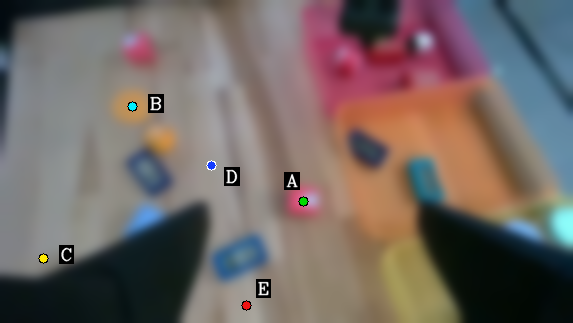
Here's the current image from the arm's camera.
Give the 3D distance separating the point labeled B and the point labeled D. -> 5.1 in
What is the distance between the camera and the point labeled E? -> 14.1 in
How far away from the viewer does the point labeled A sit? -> 14.8 in
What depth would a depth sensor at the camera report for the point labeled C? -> 14.4 in
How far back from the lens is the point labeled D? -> 16.7 in
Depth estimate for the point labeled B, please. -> 13.5 in
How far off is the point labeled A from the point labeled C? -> 13.3 in
